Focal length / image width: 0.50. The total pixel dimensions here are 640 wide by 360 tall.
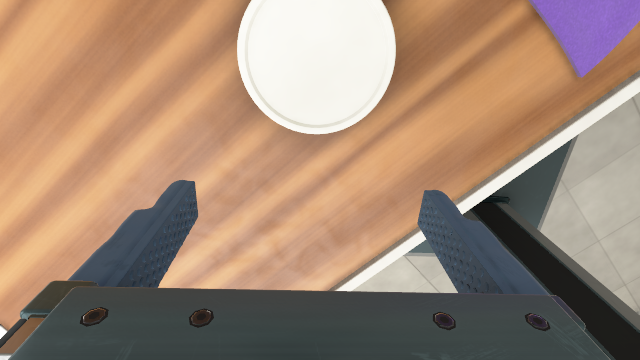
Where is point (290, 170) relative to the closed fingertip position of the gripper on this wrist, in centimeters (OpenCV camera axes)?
(-2.2, -2.0, 13.1)

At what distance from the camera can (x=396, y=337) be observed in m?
0.065

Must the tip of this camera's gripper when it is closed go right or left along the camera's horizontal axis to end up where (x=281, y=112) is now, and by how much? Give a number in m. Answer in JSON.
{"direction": "left", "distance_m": 0.023}

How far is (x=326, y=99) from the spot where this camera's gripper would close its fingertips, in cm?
9.8

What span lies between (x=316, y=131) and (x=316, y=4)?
82 mm

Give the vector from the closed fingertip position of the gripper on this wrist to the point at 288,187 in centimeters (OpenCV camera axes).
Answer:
(-2.5, -0.5, 13.8)

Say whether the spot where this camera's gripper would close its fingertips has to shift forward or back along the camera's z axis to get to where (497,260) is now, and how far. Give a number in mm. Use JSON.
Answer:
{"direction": "back", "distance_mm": 53}

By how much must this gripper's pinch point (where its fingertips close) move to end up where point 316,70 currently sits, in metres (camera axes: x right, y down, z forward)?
(0.002, -0.086, 0.061)

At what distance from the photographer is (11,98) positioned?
0.258 meters

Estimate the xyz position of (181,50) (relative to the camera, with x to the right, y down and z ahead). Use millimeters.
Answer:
(-106, -99, 250)

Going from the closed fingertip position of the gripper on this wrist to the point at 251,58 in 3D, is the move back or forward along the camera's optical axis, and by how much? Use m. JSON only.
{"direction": "forward", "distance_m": 0.056}

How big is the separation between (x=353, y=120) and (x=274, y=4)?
0.300 feet

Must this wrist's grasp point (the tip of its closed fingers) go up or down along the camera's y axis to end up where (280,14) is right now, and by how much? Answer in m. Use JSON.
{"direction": "up", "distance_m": 0.117}

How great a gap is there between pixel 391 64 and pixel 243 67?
0.328ft

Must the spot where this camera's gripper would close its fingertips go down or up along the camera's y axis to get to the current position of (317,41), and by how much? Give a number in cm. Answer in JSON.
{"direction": "up", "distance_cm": 10.3}

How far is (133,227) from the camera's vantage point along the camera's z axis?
0.379ft

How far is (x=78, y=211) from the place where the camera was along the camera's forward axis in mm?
301

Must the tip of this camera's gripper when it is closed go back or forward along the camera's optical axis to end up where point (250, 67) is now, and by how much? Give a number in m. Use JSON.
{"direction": "forward", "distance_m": 0.058}

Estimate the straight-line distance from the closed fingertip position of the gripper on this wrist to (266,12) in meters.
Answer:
0.130

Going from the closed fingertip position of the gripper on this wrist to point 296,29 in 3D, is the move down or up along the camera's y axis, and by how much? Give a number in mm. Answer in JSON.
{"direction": "up", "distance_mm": 109}
